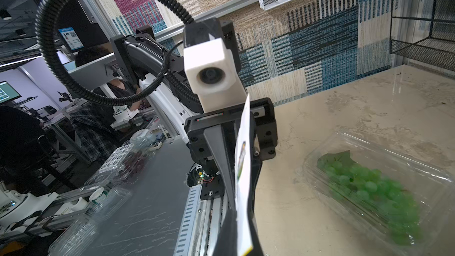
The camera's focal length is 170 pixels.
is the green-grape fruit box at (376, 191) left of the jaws no
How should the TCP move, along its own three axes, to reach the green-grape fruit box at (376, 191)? right by 0.249 metres, down by 0.148 metres, forward by 0.160 metres
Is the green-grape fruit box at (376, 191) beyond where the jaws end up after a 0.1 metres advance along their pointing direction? yes
